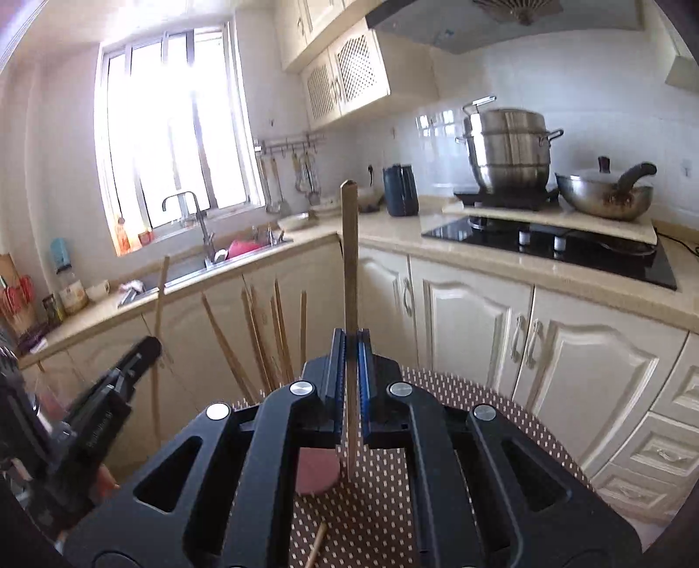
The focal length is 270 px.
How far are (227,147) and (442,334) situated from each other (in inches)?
59.90

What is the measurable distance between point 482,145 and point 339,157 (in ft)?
3.826

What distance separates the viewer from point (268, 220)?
1511 millimetres

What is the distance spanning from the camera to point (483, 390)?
34.7cm

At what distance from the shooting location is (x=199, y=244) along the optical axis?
1.314 meters

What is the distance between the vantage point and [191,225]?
1301mm

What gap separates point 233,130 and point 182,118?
347mm

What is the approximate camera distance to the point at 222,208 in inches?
56.86

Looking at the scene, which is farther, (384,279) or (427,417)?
(384,279)

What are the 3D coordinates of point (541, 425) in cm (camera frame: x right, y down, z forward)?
(25.6, 21.2, 24.9)

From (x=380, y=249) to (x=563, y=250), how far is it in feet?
1.971

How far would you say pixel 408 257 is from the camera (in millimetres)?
831

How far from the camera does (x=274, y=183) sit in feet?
4.924

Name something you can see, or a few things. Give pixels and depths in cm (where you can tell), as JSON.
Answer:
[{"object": "round pink coaster-like disc", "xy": [316, 471], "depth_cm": 22.9}, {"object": "darker flat-topped wooden chopstick", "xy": [349, 244]}]

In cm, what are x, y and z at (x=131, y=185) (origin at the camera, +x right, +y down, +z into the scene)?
(-126.3, -48.3, 109.7)

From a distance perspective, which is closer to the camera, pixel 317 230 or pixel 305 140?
pixel 317 230

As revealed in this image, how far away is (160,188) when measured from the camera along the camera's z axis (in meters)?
1.217

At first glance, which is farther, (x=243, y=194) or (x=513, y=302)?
(x=243, y=194)
